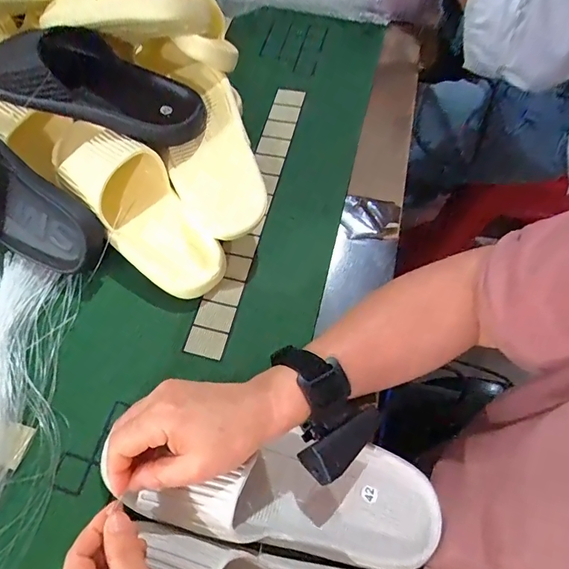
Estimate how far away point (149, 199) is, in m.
0.43
